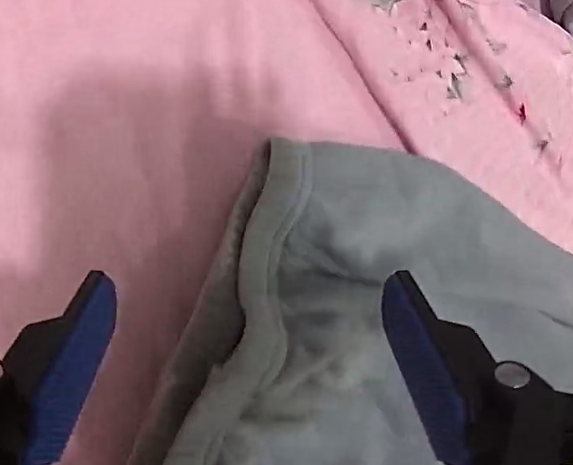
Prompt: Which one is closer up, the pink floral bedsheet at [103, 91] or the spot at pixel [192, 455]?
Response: Pretty sure it's the spot at pixel [192, 455].

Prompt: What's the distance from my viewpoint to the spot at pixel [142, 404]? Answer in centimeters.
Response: The depth is 16.8 cm.

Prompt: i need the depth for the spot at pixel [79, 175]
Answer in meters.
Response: Roughly 0.177 m.

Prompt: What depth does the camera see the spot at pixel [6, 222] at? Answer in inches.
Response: Close to 6.4 in.

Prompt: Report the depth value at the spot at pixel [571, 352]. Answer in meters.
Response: I'd say 0.227 m.

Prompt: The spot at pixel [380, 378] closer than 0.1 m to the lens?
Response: no

